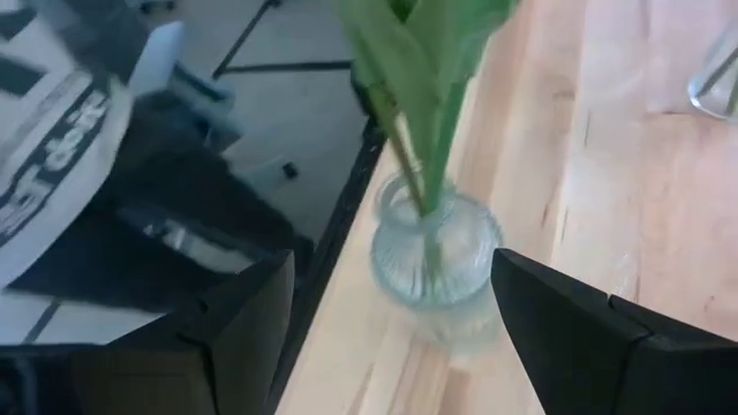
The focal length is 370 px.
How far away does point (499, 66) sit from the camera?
0.330 m

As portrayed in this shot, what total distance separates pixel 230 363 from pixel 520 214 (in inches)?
8.90

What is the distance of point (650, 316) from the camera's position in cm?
6.7

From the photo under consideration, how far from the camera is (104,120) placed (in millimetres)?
429

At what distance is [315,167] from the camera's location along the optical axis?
150.3 cm

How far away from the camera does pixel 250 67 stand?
208.9cm

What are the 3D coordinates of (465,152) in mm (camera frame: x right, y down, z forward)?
(77, -40, 294)

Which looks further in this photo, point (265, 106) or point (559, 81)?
point (265, 106)

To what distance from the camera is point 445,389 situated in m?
0.211

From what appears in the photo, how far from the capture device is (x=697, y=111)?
250 mm

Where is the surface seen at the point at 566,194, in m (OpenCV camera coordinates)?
(0.133, -0.006, 0.249)

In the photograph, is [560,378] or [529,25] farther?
[529,25]

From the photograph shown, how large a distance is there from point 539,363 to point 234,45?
256.9 cm

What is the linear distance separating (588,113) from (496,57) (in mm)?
101

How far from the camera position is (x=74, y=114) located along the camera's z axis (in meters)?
0.409

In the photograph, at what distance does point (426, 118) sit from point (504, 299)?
59 mm

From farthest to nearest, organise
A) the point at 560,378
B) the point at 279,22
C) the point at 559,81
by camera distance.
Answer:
1. the point at 279,22
2. the point at 559,81
3. the point at 560,378
